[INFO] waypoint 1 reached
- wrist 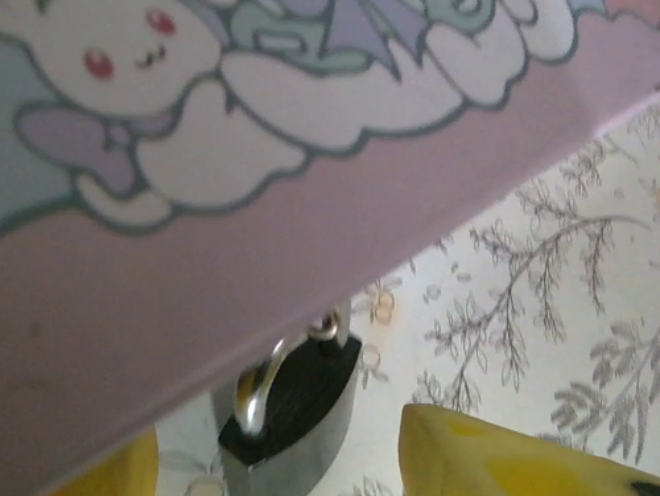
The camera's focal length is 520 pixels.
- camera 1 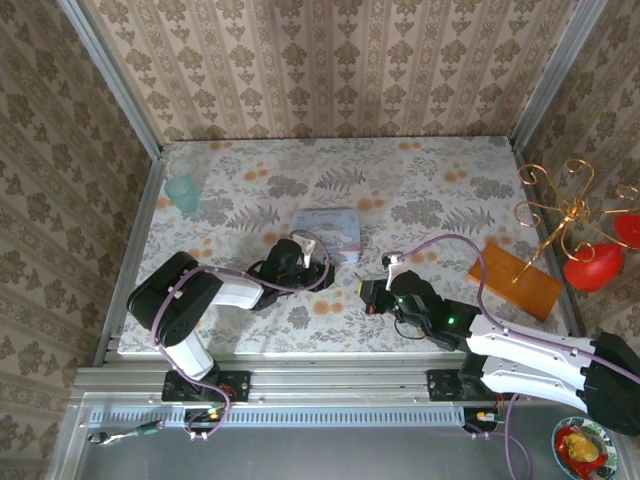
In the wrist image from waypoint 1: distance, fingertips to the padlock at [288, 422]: 0.3 cm
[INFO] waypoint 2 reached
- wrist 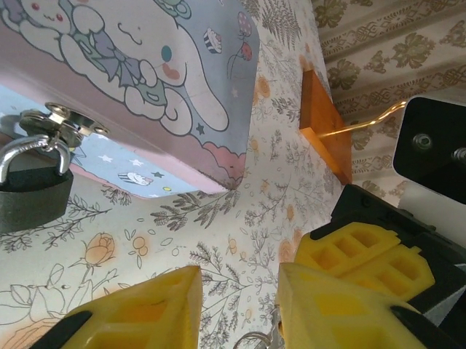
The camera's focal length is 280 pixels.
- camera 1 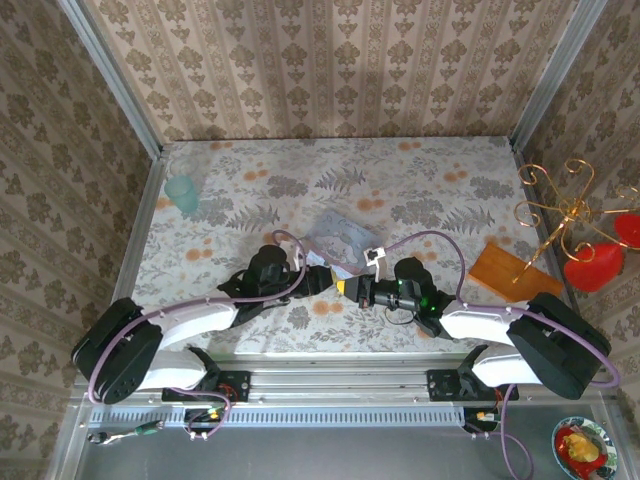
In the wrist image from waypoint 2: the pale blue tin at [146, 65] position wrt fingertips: 3.9 cm left, then 6.2 cm up, then 5.5 cm forward
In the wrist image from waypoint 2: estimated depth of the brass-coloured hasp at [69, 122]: 10.3 cm
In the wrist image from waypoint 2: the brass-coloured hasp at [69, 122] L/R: left
